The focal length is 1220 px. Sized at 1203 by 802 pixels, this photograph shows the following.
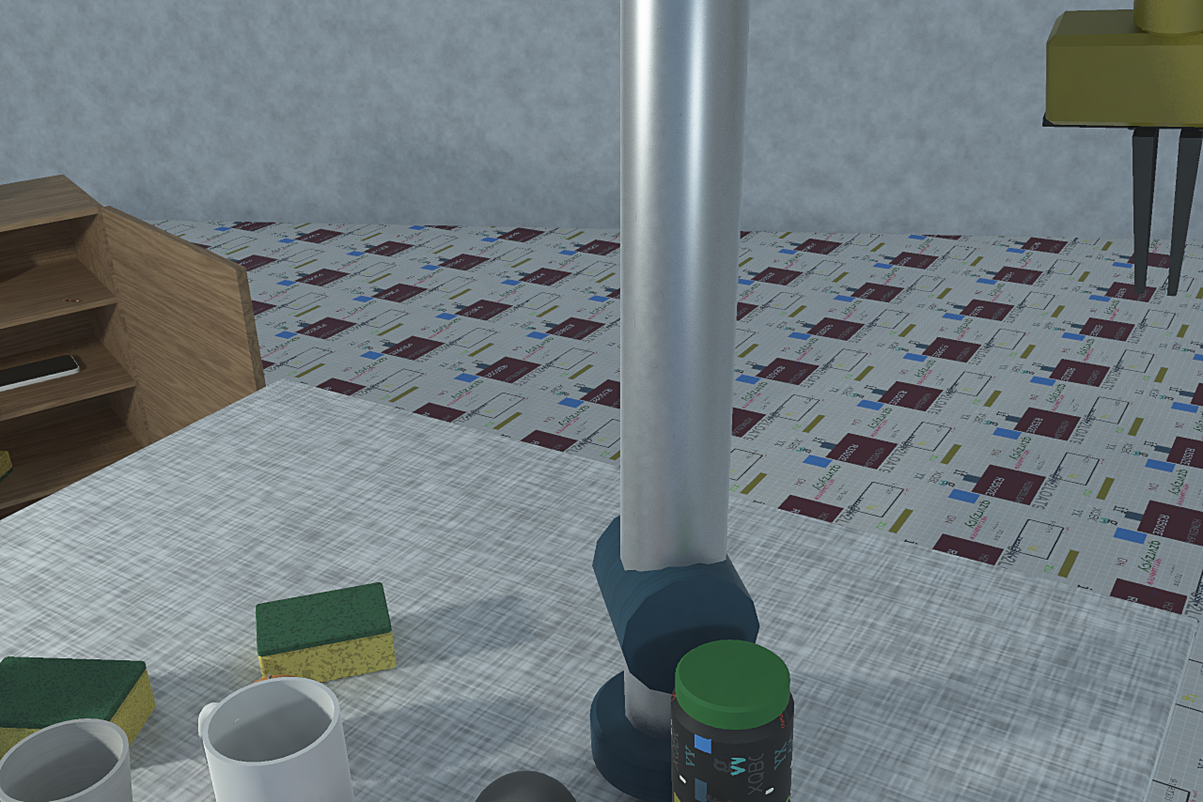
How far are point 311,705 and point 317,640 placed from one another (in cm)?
14.6

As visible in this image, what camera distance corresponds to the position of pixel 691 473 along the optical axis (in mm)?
674

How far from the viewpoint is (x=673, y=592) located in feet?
2.26

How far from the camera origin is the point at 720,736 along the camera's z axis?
632 mm

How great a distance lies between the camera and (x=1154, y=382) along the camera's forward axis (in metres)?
2.78

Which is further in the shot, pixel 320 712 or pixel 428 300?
pixel 428 300

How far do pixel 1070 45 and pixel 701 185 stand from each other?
0.689 feet

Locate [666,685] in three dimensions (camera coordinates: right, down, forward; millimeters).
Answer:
(38, 167, 716)

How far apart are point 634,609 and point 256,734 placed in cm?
23.7

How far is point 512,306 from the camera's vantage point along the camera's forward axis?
3367mm

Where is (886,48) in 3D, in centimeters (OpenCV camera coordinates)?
(84.3, -104.3, 359.5)

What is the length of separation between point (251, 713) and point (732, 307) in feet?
1.20

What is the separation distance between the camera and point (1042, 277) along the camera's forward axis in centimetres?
342.6

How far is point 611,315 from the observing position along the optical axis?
328.2 centimetres

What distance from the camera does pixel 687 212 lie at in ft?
2.00

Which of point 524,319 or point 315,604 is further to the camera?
point 524,319

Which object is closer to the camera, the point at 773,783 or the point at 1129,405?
the point at 773,783
